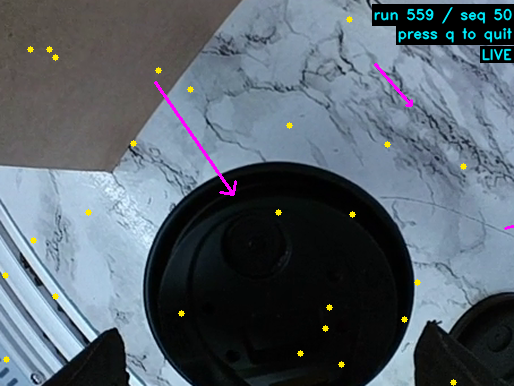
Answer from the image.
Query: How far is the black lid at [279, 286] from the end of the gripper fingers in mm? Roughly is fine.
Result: Roughly 20 mm
